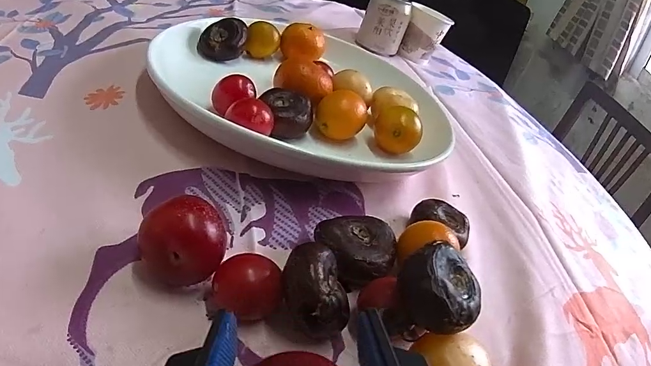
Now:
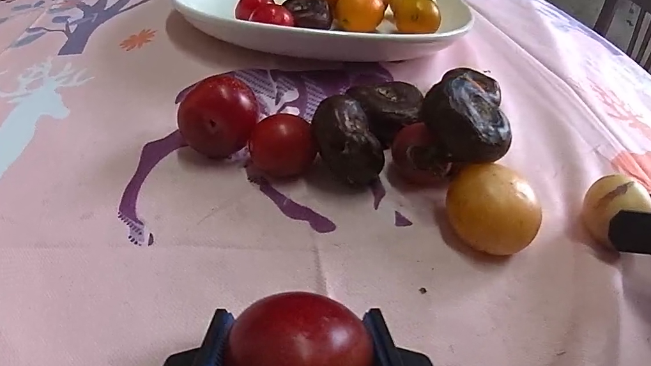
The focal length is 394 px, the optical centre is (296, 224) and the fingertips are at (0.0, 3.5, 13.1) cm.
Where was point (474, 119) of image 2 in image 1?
[450, 299]
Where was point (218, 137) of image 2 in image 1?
[180, 269]
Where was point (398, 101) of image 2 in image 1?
[371, 244]
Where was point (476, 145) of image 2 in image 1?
[446, 324]
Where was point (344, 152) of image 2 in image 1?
[314, 314]
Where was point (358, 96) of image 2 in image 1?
[331, 237]
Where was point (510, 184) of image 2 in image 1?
[470, 356]
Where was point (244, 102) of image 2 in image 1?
[211, 233]
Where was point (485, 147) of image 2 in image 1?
[455, 326]
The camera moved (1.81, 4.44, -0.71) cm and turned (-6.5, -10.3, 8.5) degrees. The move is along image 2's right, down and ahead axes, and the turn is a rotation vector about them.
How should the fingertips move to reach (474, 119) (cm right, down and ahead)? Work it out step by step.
In image 1: (450, 299)
Lens distortion: too large to triangulate
Estimated depth ≈ 14.1 cm
Right of the camera ≈ 7.0 cm
Down from the camera ≈ -4.2 cm
From the fingertips = (right, down, depth) - fingertips = (7.0, -4.2, 14.1) - (0.0, 3.5, 13.1) = (7.0, -7.7, 1.0) cm
Would closing now pinch that exact spot? no
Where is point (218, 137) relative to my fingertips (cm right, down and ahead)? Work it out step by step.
In image 1: (180, 269)
Lens distortion: small
Without the rotation = (180, 269) rotated by (6.5, 10.3, -8.5) degrees = (259, 234)
Disparity in y = 234 - 137 = 97 px
Pixels from centre = 234 - 224 = 10 px
Depth = (focal length × move down - pixels from centre × move ahead) / disparity = (394 × 4.44 - 10 × (-0.71)) / 97 = (1749.36 - (-7.1)) / 97 = 1756.46 / 97 = 18.1 cm
Right of the camera ≈ -3.7 cm
Down from the camera ≈ -4.1 cm
From the fingertips = (right, down, depth) - fingertips = (-3.7, -4.1, 18.1) - (0.0, 3.5, 13.1) = (-3.7, -7.6, 5.0) cm
Would closing now pinch that exact spot? no
